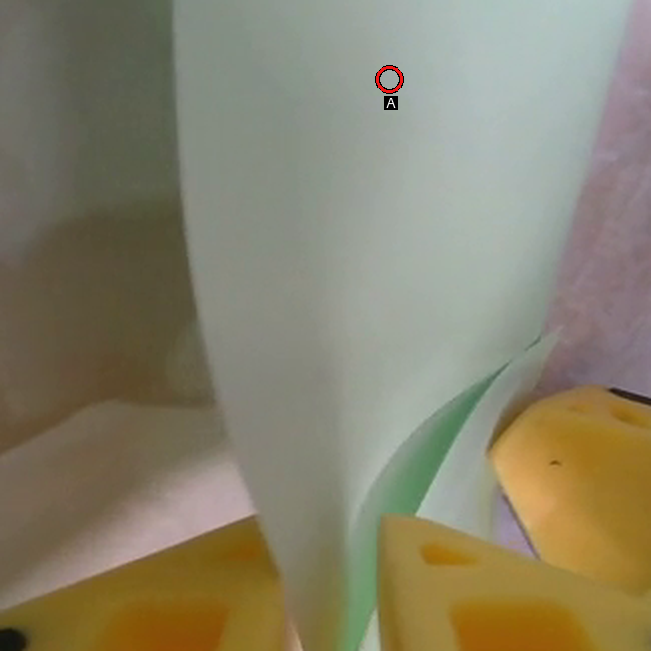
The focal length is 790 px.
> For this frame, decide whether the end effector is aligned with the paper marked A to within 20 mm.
nope
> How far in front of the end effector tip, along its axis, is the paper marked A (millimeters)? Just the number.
24
